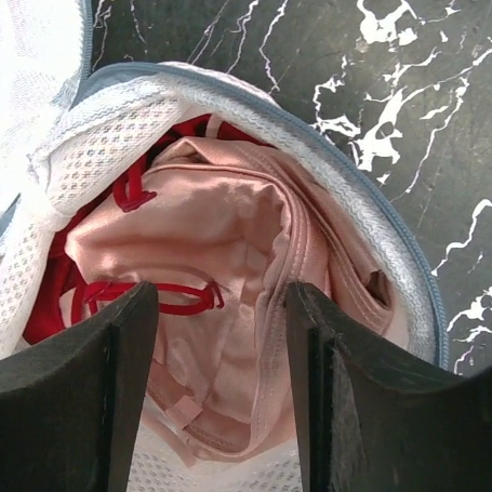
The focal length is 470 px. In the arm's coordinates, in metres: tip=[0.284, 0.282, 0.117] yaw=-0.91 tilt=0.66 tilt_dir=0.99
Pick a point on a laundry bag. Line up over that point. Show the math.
Laundry bag: at (119, 175)
Going straight down, the gripper lands at: (242, 262)
Offset right in the image ~ -0.043 m
Offset up in the image ~ 0.032 m
Image right, in the arm's axes = (cos(yaw), sin(yaw)) = (cos(-0.91), sin(-0.91)) = (0.614, -0.790)
Image up, in the arm's axes = (-sin(yaw), cos(yaw)) = (0.790, 0.614)
Move = offset right * image right + offset up * image up = -0.043 * (0.614, -0.790) + 0.032 * (0.790, 0.614) = (-0.001, 0.054) m
Goal = tip + move = (0.284, 0.282) + (-0.001, 0.054) = (0.283, 0.336) m
Length of the move = sqrt((-0.001)**2 + 0.054**2) = 0.054 m
Lined up to begin with (within 0.02 m)? 0.054 >= 0.02, so no
